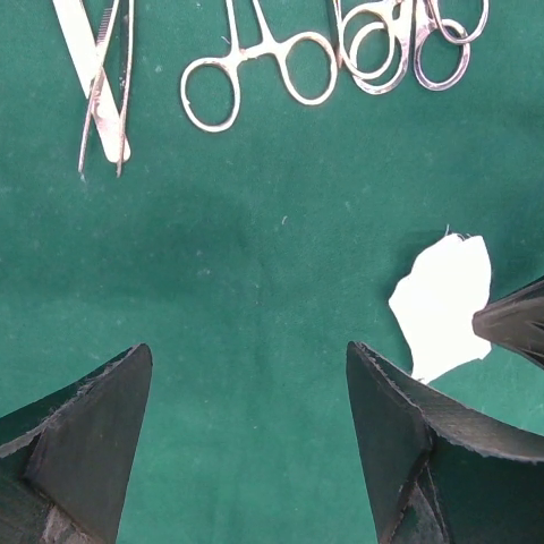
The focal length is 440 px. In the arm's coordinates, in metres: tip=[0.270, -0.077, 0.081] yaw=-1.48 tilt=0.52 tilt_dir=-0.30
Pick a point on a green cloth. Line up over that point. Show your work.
Green cloth: at (245, 249)
Where the gripper would land: (225, 278)
Gap right in the picture ≈ 0.009 m
Gap up in the picture ≈ 0.013 m
Picture right, in the arm's axes = (cos(yaw), sin(yaw)) = (cos(-1.48), sin(-1.48)) = (0.091, -0.996)
Picture up, in the arm's axes = (-sin(yaw), cos(yaw)) = (0.996, 0.091)
Move = gap right * picture right + gap up * picture up = 0.009 * (0.091, -0.996) + 0.013 * (0.996, 0.091) = (0.014, -0.008) m
Target = tip + move = (0.270, -0.077) + (0.014, -0.008) = (0.284, -0.085) m
Length of the move = sqrt(0.014^2 + (-0.008)^2) = 0.016 m
Lined up before the move (within 0.02 m)? 0.016 < 0.02, so yes
